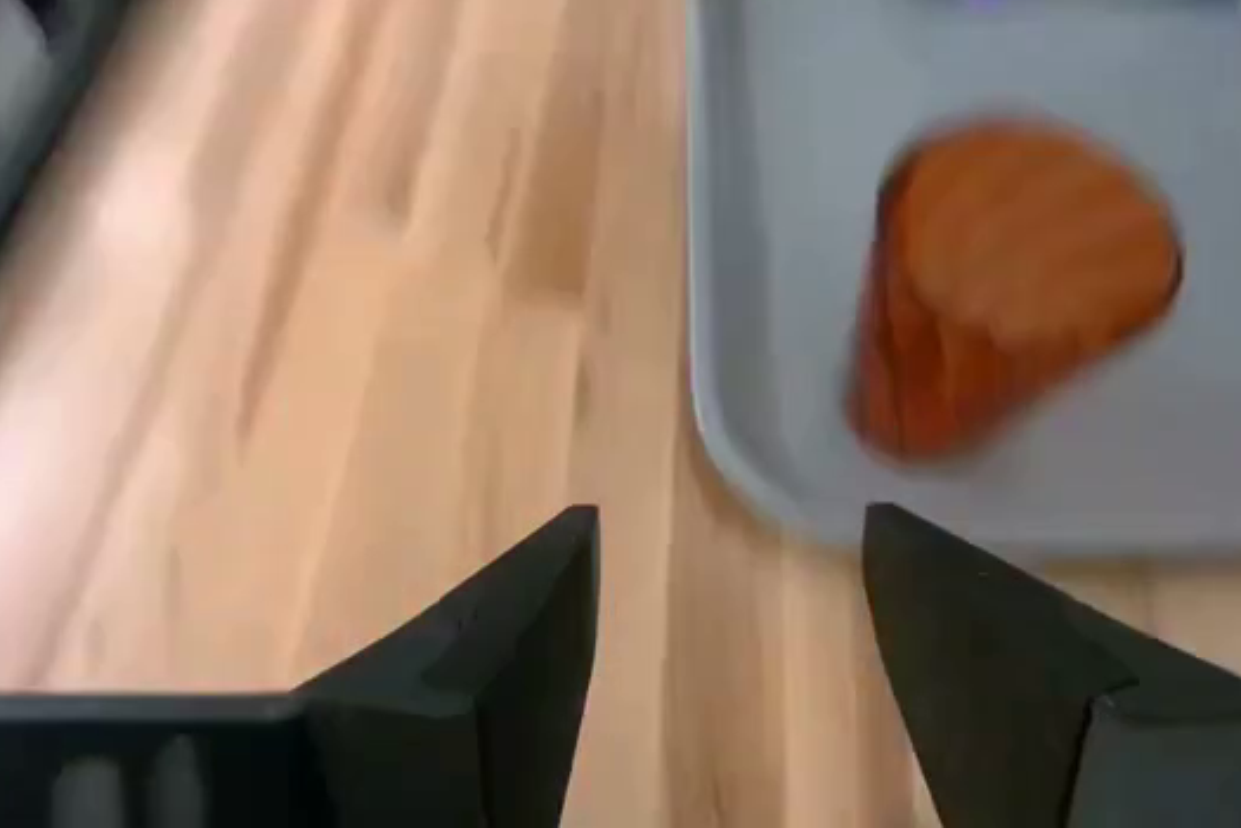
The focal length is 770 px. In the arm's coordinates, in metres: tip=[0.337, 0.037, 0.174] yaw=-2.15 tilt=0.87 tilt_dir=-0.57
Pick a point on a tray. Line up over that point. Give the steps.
Tray: pixel (1230, 441)
Spot straight below the gripper: (711, 724)
Error right in the image ≈ 0.222 m
Error up in the image ≈ 0.110 m
Image right, in the arm's axes = (cos(yaw), sin(yaw)) = (cos(-2.15), sin(-2.15)) = (-0.547, -0.837)
Image up, in the arm's axes = (-sin(yaw), cos(yaw)) = (0.837, -0.547)
Move = error right × image right + error up × image up = 0.222 × (-0.547, -0.837) + 0.110 × (0.837, -0.547) = (-0.029, -0.246) m
Goal = tip + move = (0.337, 0.037) + (-0.029, -0.246) = (0.308, -0.209) m
Length of the move = √((-0.029)² + (-0.246)²) = 0.248 m
Lined up before moving (within 0.02 m)? 0.248 ≥ 0.02, so no
